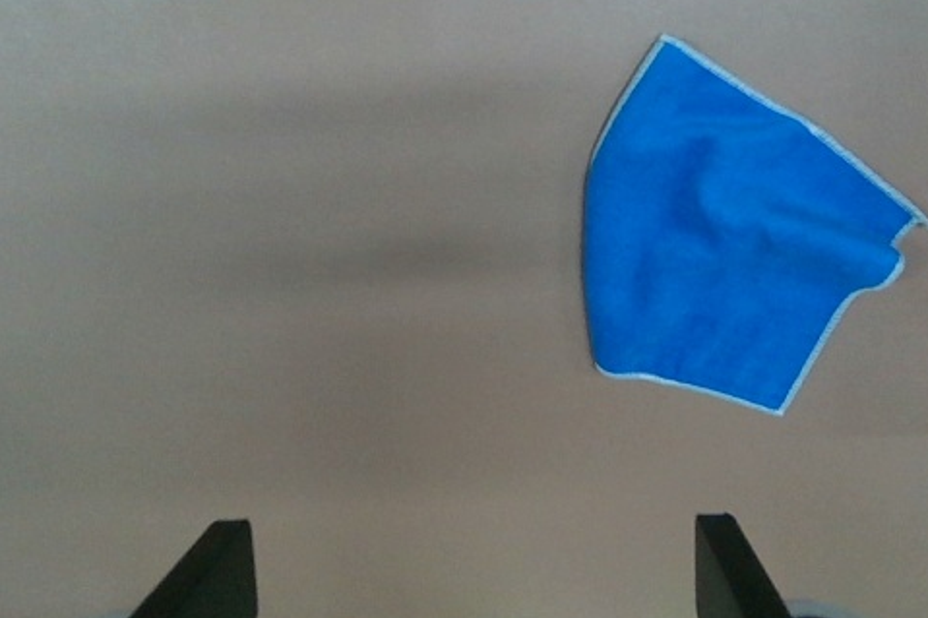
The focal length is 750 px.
1. distance from camera to the cloth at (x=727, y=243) in cm?
It's about 52.6 centimetres away.
2. Tell me how to nudge the arm so it's aiming right at the cloth. (in cm)
Shift it 15.5 centimetres to the right and 2.6 centimetres up.
